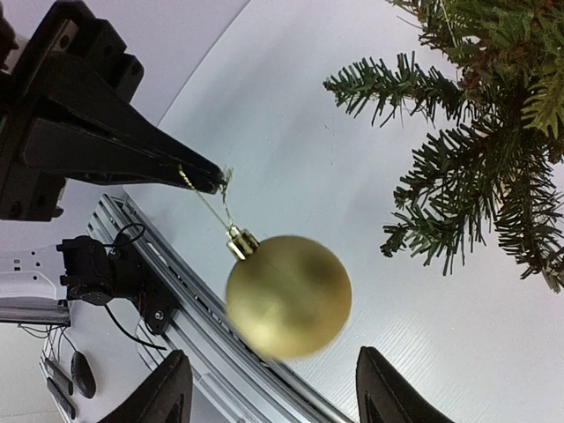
How much distance separates the camera from the bauble seen at (289, 295)? Use metres.
0.116 metres
How much distance separates the camera from point (221, 111)? Use metres.
0.475 metres
is the metal rail seen at (229, 361) further away than 0.2 metres from cam
Answer yes or no.
yes
Depth of point (448, 82) from the viewer? Use metres.
0.136 metres
Quick sanity check: point (454, 341) more than 0.1 metres out from the camera? Answer yes or no.
yes
is point (231, 213) more distant from the lens than point (432, 385)
Answer yes or no.
yes
